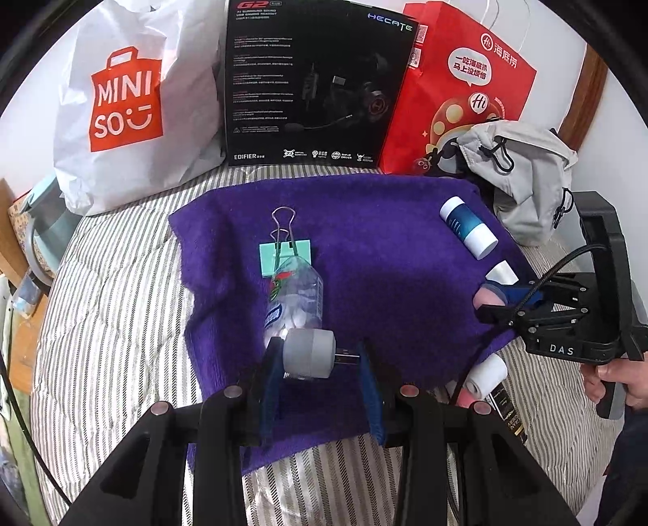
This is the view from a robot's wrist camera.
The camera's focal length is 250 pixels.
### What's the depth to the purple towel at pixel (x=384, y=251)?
23.2 cm

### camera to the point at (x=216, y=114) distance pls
22.3 cm

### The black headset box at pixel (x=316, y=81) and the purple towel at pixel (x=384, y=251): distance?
20.8 cm

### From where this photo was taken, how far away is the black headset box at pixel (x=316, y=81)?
21.3 cm

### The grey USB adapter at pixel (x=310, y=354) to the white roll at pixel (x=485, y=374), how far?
14.1 cm

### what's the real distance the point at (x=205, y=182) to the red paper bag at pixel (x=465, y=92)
35.5 cm

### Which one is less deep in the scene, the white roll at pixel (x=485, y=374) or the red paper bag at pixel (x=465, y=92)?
the white roll

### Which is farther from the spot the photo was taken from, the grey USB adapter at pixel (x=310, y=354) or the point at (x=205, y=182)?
the point at (x=205, y=182)

